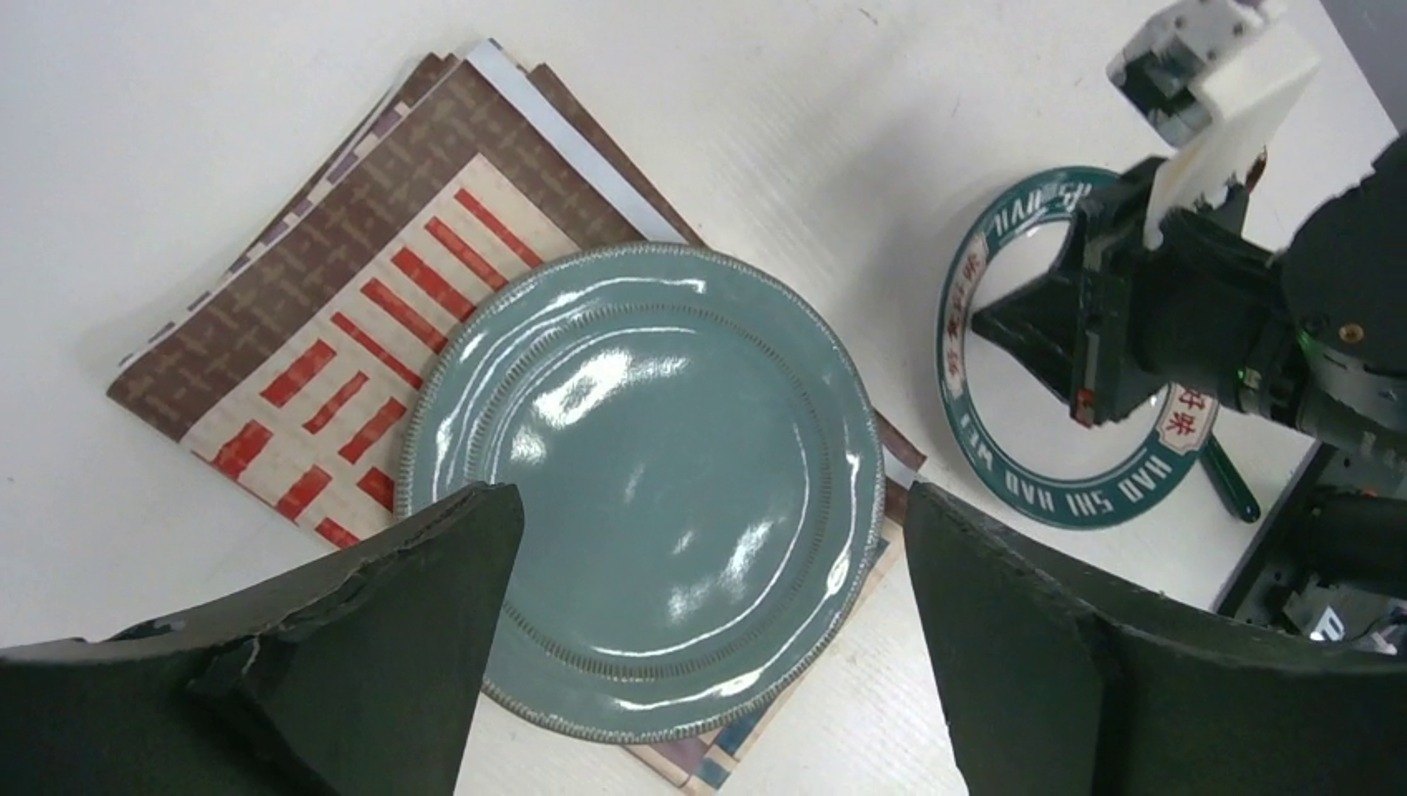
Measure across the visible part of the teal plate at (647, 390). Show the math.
Actual size ≈ 22.3 cm
Opposite edges: (541, 271), (758, 706)
Apparent size = √((758 - 541)² + (706 - 271)²) = 486 px
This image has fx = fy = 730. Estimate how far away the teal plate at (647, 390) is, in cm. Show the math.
Distance = focal length · actual size / apparent size = 730 · 22.3 / 486 = 33.5 cm
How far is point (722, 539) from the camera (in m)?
0.349
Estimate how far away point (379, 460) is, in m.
0.301
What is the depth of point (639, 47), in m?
0.341
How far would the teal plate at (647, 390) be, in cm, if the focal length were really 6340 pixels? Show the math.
Distance = focal length · actual size / apparent size = 6340 · 22.3 / 486 = 290.9 cm
